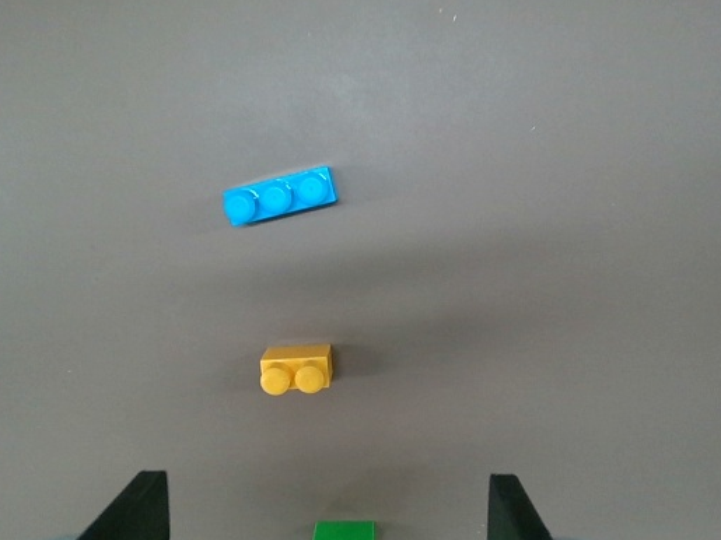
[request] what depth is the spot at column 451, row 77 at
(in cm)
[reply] 48.3 cm.
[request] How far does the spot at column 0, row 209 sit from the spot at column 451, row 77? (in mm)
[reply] 438 mm.
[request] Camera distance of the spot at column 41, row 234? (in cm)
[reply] 51.8 cm.
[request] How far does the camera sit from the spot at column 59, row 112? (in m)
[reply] 0.495 m.
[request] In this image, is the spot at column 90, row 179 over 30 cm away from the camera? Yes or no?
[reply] Yes.
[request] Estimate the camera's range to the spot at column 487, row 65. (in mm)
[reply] 480 mm.
